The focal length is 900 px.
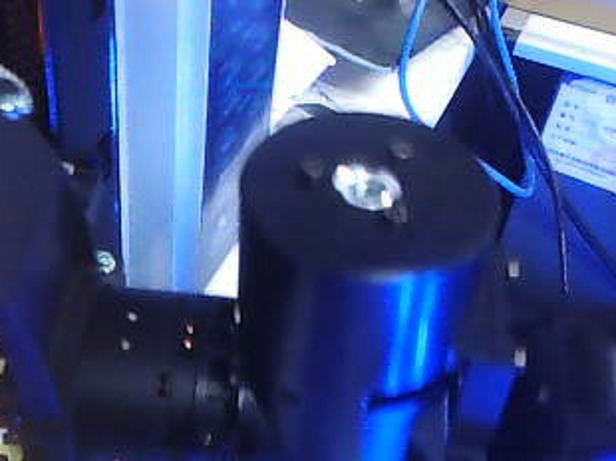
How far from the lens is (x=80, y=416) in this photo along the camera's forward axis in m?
0.241

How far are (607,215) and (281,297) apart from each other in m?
0.601

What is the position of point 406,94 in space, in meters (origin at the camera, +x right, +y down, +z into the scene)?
(0.063, -0.087, 0.576)

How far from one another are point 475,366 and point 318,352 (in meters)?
0.050

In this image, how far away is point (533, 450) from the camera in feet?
0.798

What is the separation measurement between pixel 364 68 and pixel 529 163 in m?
0.177

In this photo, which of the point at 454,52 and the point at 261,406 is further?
the point at 454,52

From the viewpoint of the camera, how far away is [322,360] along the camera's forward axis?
0.211 metres

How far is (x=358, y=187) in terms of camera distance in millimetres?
210

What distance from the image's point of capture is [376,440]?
9.12 inches

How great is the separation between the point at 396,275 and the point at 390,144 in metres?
0.041

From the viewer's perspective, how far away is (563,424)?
240mm

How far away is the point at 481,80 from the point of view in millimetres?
699

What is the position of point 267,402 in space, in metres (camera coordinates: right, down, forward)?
(-0.010, 0.043, 0.232)

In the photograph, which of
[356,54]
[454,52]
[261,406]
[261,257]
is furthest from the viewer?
[454,52]

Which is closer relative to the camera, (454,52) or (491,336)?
(491,336)

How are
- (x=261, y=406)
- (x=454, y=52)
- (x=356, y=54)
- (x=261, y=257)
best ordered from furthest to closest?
(x=454, y=52) > (x=356, y=54) > (x=261, y=406) > (x=261, y=257)

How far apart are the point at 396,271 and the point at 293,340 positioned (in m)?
0.033

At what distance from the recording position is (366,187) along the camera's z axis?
21.0 cm

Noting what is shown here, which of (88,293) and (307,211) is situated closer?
(307,211)

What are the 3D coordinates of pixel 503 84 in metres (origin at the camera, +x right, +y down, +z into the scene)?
(0.145, -0.109, 0.681)

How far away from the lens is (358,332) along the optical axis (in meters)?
0.204

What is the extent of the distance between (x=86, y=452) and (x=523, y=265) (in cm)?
61.8
